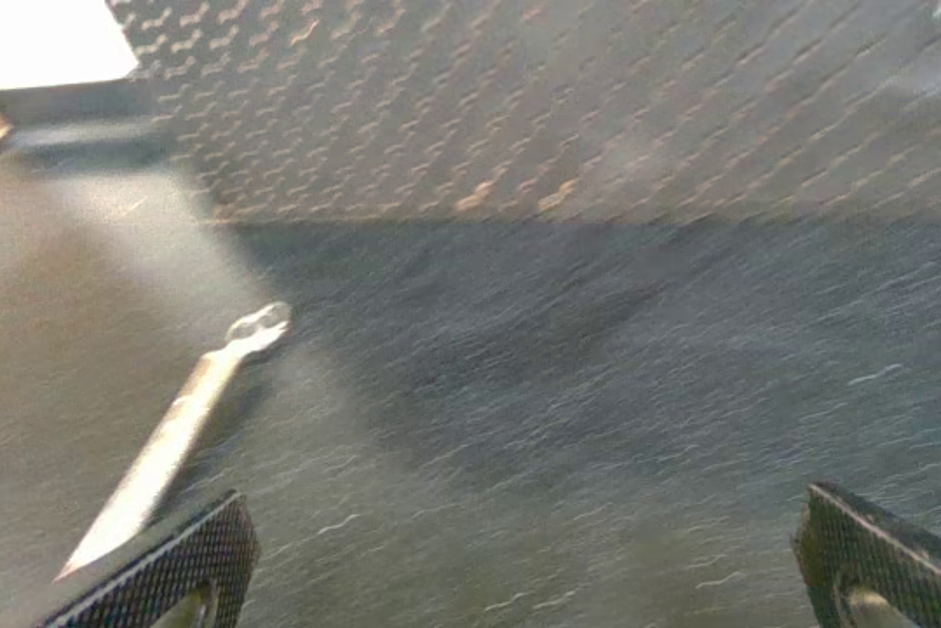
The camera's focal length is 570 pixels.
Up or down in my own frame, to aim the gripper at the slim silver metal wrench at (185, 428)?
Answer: Down.
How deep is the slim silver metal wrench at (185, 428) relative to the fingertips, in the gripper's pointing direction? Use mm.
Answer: Around 133 mm.
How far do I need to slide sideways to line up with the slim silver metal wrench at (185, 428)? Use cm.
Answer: 16.3 cm left.
